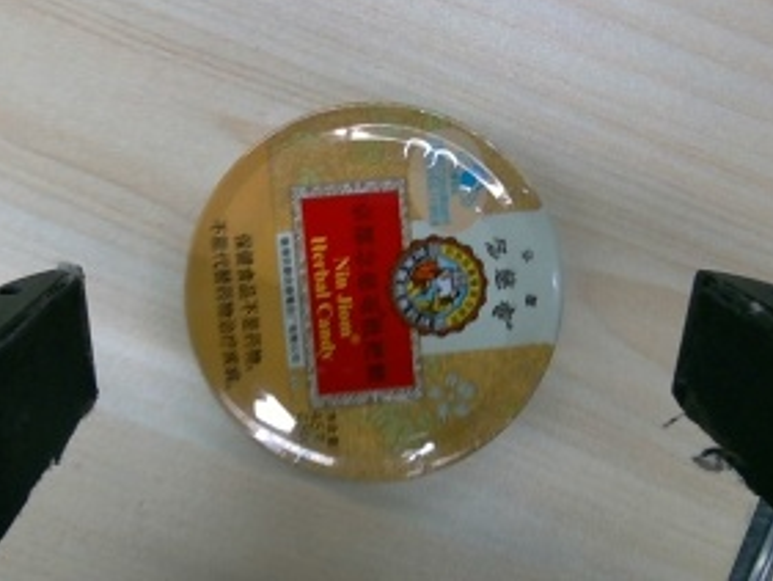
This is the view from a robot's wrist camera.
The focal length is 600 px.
The red label, the round tin at (372, 287): which is bigger in real life?
Options: the red label | the round tin
the round tin
The round tin at (372, 287) needs to end up where the red label at (353, 221) is; how far left/right, up/down and forward/back should it go by the camera's axes?
4 mm left / 12 mm up / 0 mm back
